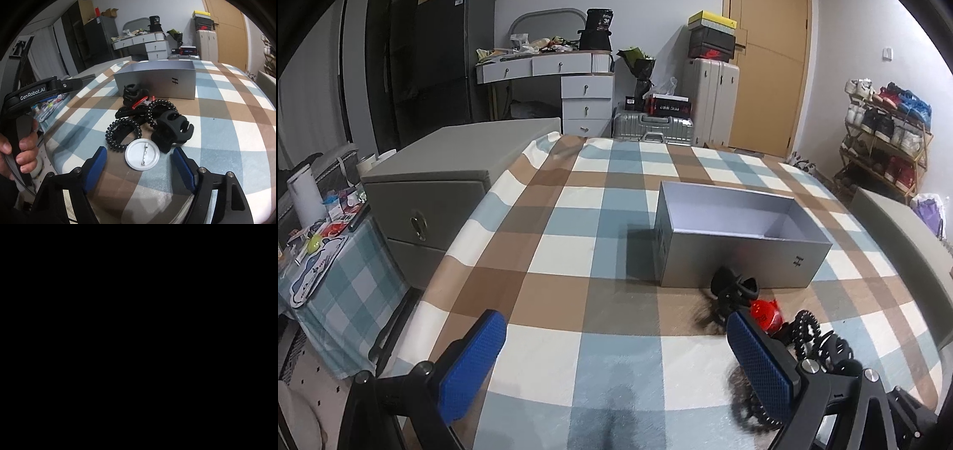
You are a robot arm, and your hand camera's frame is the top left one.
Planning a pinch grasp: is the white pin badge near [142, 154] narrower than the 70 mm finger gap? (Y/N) Y
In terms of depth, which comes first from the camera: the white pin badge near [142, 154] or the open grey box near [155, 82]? white pin badge
